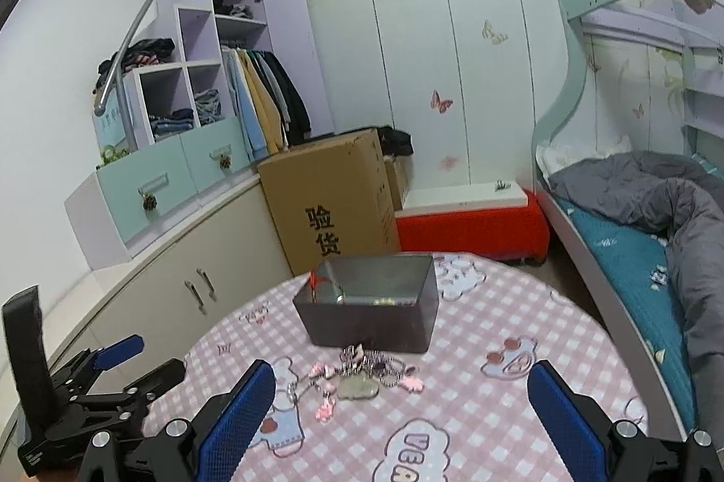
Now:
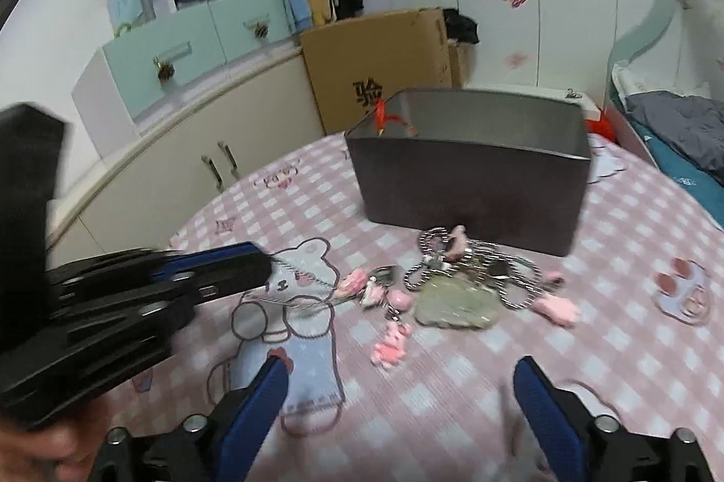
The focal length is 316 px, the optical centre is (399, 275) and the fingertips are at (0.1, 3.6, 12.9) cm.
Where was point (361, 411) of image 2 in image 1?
[312, 441]
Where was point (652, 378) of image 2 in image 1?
[473, 413]
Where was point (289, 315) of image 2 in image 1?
[273, 400]
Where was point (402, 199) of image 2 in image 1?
[329, 333]
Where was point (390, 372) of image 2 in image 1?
[325, 422]
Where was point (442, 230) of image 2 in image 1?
[352, 347]
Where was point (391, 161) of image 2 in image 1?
[319, 315]
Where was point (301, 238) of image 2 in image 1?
[275, 357]
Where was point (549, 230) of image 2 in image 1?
[413, 341]
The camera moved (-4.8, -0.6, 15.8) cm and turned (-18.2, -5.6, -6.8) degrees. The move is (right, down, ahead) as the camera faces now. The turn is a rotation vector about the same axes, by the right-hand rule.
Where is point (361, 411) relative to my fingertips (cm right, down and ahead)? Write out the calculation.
In image 1: (312, 441)
Lens distortion: too large to triangulate
Depth ≈ 13.6 cm
Right of the camera ≈ -1.8 cm
Down from the camera ≈ 6.3 cm
Offset = (right, down, depth) - fingertips = (-1.8, 6.3, 13.6) - (0.1, 3.6, 12.9) = (-1.9, 2.7, 0.7) cm
Between the fingers? no
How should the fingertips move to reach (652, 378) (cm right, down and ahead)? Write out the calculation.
In image 1: (473, 413)
Lens distortion: too large to triangulate
Depth ≈ 11.5 cm
Right of the camera ≈ 12.8 cm
Down from the camera ≈ 5.3 cm
Offset = (right, down, depth) - fingertips = (12.8, 5.3, 11.5) - (0.1, 3.6, 12.9) = (12.7, 1.7, -1.4) cm
Between the fingers? no
